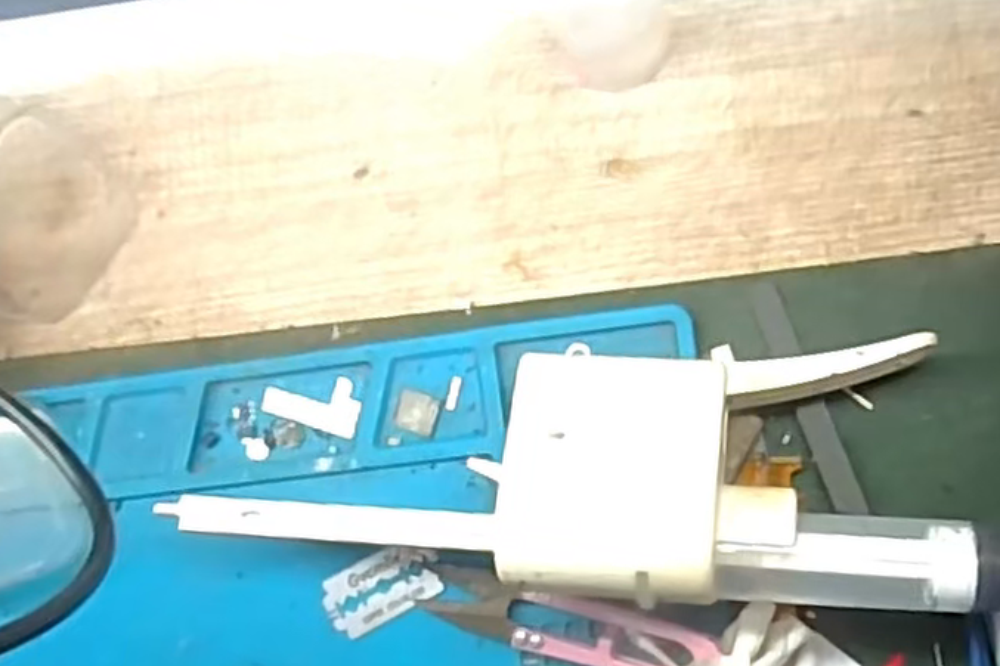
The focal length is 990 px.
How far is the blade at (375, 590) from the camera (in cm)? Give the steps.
Edge pixels: (330, 625), (432, 569)
Real span ≈ 3.9 cm
Span in pixels = √((432 - 330)² + (625 - 569)²) = 116 px
Depth = focal length · real span / span in pixels = 990 · 3.9 / 116 = 33.3 cm
